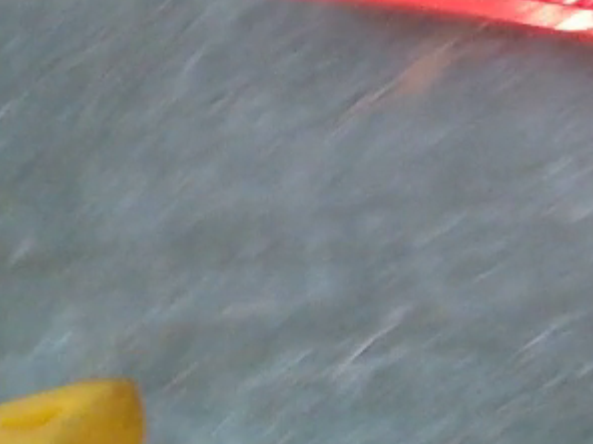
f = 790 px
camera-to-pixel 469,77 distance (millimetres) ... 224
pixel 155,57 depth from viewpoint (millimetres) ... 278
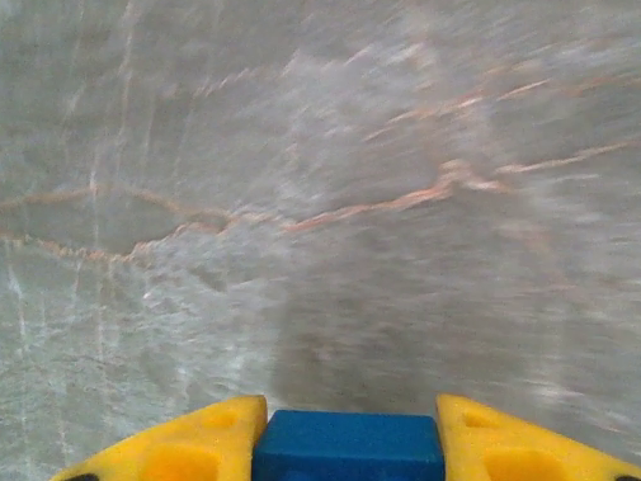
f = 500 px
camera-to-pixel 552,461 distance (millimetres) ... 69
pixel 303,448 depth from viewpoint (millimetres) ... 78
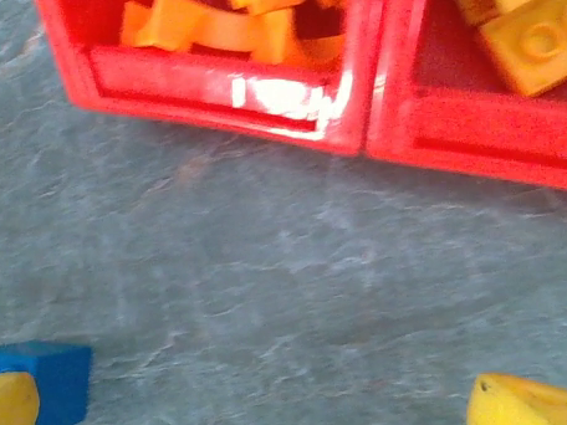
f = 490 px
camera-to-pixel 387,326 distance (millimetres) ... 190
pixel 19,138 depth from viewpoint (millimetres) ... 233
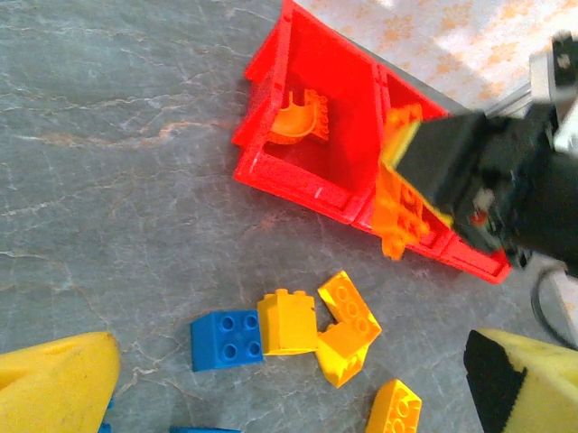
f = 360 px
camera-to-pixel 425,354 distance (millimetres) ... 355
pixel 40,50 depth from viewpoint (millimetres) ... 259
